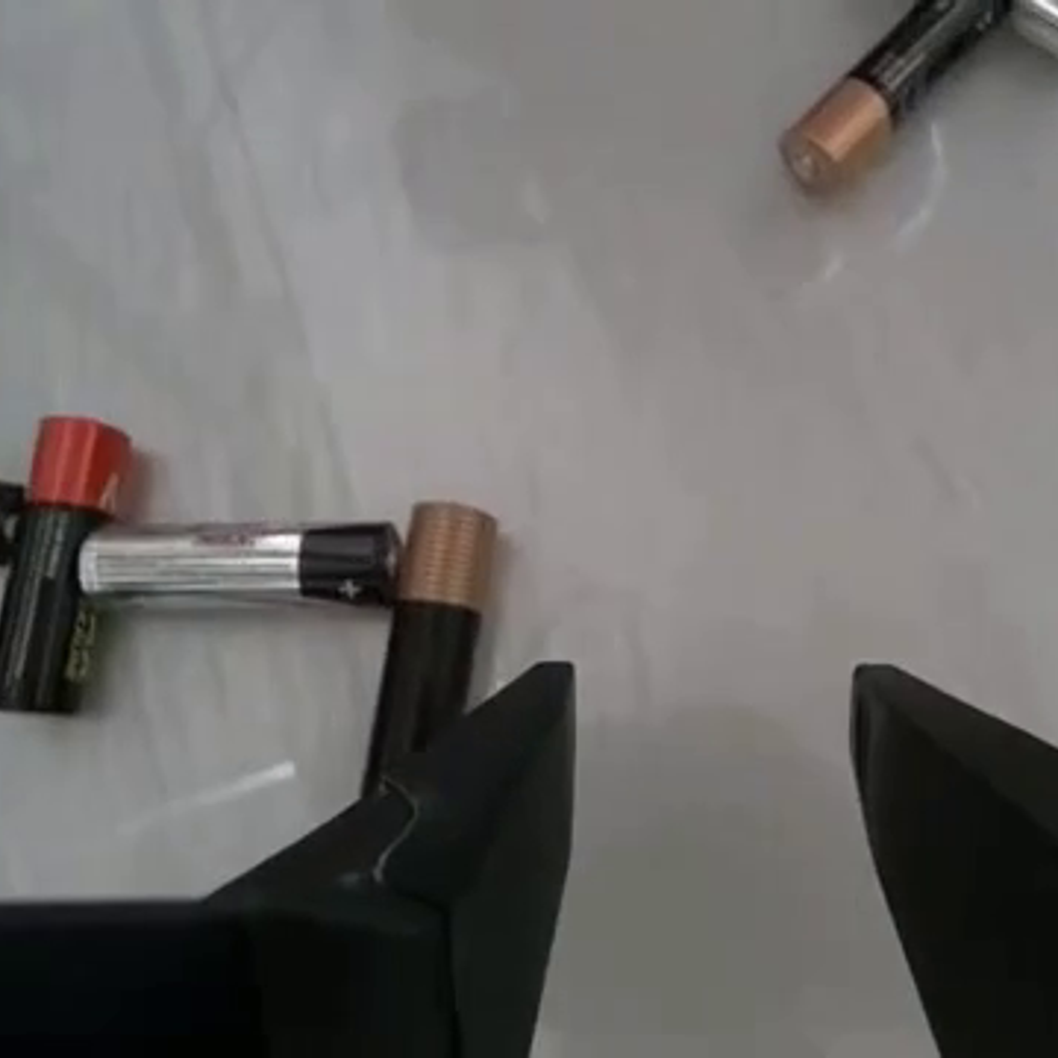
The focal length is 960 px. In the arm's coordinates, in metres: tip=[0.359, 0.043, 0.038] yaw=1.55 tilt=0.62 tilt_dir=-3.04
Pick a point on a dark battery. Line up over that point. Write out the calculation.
Dark battery: at (80, 451)
Going straight down, the gripper lands at: (712, 724)
Gap right in the image ≈ -0.102 m
Gap up in the image ≈ 0.042 m
Image right, in the arm's axes = (cos(yaw), sin(yaw)) = (cos(1.55), sin(1.55)) = (0.021, 1.000)
Image up, in the arm's axes = (-sin(yaw), cos(yaw)) = (-1.000, 0.021)
Move = gap right × image right + gap up × image up = -0.102 × (0.021, 1.000) + 0.042 × (-1.000, 0.021) = (-0.044, -0.101) m
New position = tip + move = (0.359, 0.043) + (-0.044, -0.101) = (0.315, -0.058) m
Length of the move = √((-0.044)² + (-0.101)²) = 0.110 m
Already lined up (within 0.02 m)? 0.110 ≥ 0.02, so no
